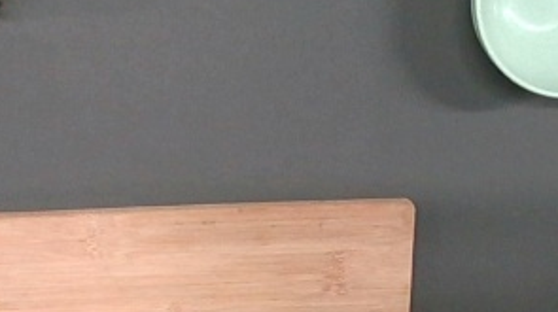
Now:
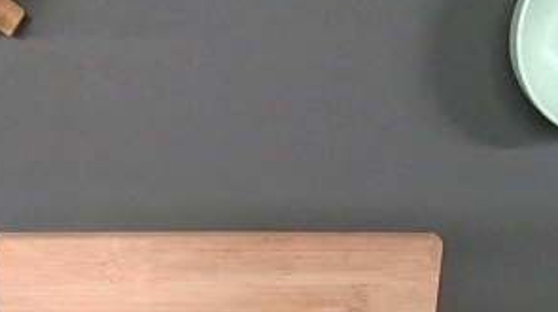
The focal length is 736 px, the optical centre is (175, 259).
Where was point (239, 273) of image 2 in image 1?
[216, 244]
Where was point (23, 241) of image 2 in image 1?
[4, 220]
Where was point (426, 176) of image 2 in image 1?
[396, 142]
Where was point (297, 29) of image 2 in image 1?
[263, 1]
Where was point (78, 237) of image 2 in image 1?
[57, 215]
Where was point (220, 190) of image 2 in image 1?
[194, 163]
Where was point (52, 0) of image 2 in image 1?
out of view
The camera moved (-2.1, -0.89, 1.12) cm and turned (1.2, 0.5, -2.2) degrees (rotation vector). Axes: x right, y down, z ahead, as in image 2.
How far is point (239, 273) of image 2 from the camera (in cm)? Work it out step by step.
Same point in image 1: (216, 244)
Lens distortion: small
With the camera's turn undone = (216, 244) rotated by (-1.2, -0.5, 2.2) degrees = (210, 261)
Disparity in x = 210 − 239 = -29 px
Pixels from centre = 210 − 175 = 35 px
Depth = (focal length × move right − pixels from centre × move ahead) ÷ disparity = (736 × (-2.1) − 35 × 1.12) ÷ (-29) = (-1545.6 − 39.2) ÷ (-29) = -1584.8 ÷ (-29) = 54.6 cm
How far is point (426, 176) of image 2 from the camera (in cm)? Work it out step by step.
Same point in image 1: (396, 142)
Lens distortion: small
With the camera's turn undone = (396, 142) rotated by (-1.2, -0.5, 2.2) degrees = (392, 166)
Disparity in x = 392 − 426 = -34 px
Pixels from centre = 392 − 175 = 217 px
Depth = (focal length × move right − pixels from centre × move ahead) ÷ disparity = (736 × (-2.1) − 217 × 1.12) ÷ (-34) = (-1545.6 − 243.04) ÷ (-34) = -1788.64 ÷ (-34) = 52.6 cm
